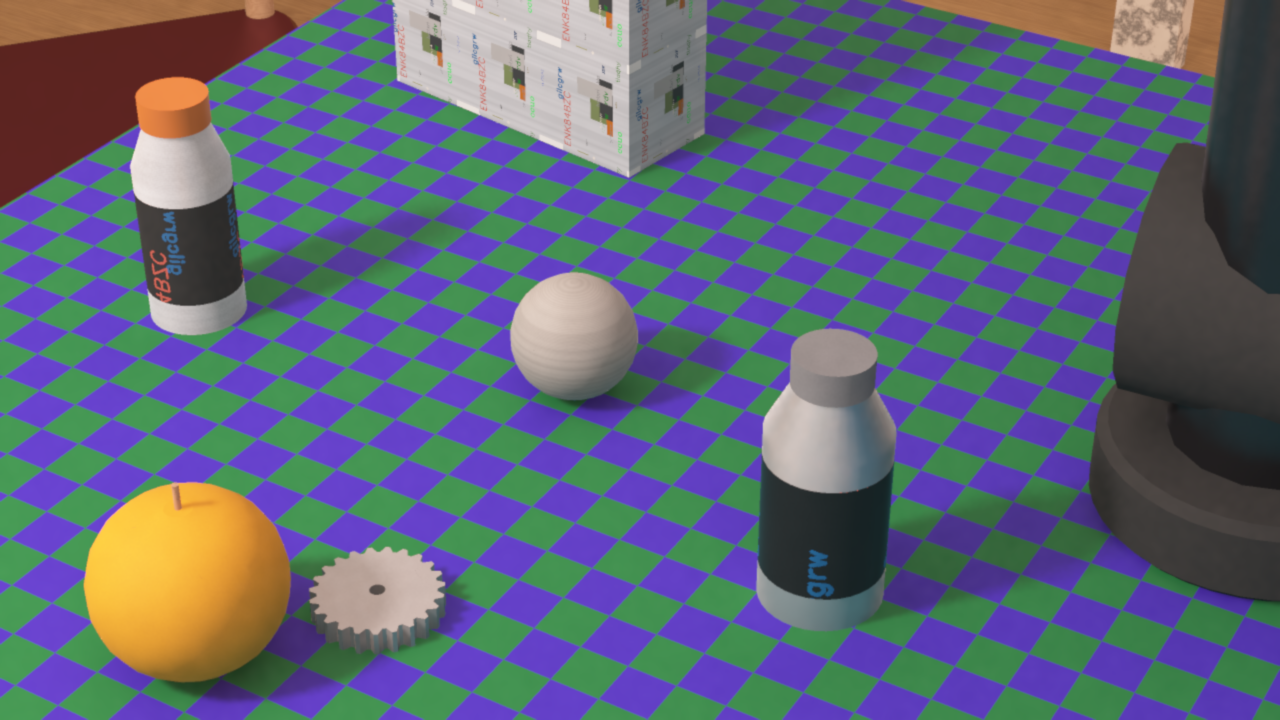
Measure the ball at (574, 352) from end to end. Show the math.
Physical size ≈ 5.2 cm
Edges: (574, 273), (574, 399)
Size in the image = 399 - 273 = 126 px
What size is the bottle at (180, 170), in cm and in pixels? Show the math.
Physical size ≈ 11.3 cm
Edges: (169, 78), (201, 333)
Size in the image = √((201 - 169)² + (333 - 78)²) = 257 px
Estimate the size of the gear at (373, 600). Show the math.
Physical size ≈ 4.9 cm
Edges: (310, 605), (445, 596)
Size in the image = √((445 - 310)² + (605 - 596)²) = 135 px
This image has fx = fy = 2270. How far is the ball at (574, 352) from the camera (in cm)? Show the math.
Distance from the camera = focal length × physical size / size in the image = 2270 × 5.2 / 126 = 93.7 cm
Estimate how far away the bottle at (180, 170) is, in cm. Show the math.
Distance from the camera = focal length × physical size / size in the image = 2270 × 11.3 / 257 = 99.8 cm
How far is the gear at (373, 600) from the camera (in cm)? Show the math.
Distance from the camera = focal length × physical size / size in the image = 2270 × 4.9 / 135 = 82.4 cm
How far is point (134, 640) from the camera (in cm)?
77.4
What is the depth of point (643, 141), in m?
1.105
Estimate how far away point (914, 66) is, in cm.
120.8
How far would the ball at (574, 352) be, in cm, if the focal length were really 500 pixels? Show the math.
Distance from the camera = focal length × physical size / size in the image = 500 × 5.2 / 126 = 20.6 cm
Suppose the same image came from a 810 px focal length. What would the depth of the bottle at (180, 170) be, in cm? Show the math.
Distance from the camera = focal length × physical size / size in the image = 810 × 11.3 / 257 = 35.6 cm
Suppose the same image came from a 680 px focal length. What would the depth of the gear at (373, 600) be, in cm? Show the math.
Distance from the camera = focal length × physical size / size in the image = 680 × 4.9 / 135 = 24.7 cm
